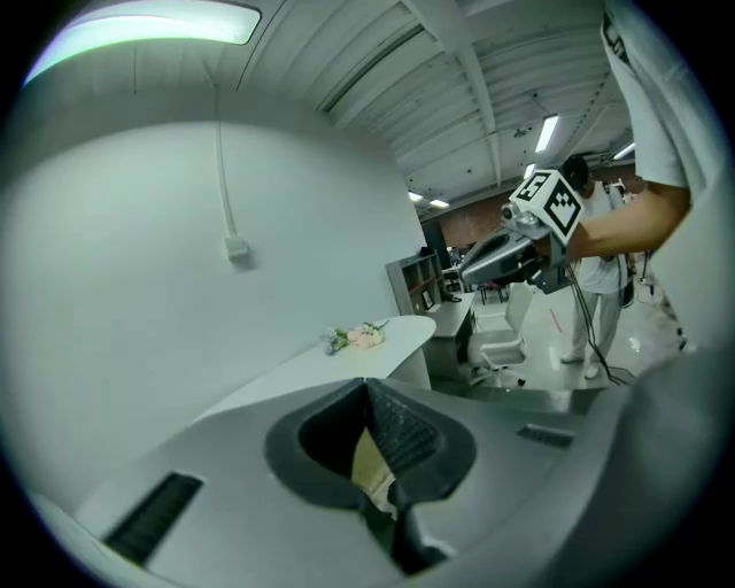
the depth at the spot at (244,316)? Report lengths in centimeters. Close to 63.3 cm.
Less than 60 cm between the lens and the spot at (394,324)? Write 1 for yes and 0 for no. 0
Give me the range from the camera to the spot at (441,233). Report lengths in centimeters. 204.9 cm or so.
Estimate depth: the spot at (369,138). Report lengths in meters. Roughly 1.459 m.
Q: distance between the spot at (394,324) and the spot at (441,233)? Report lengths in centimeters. Straight line: 174.4 cm.
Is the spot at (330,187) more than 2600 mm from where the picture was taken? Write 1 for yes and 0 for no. 0
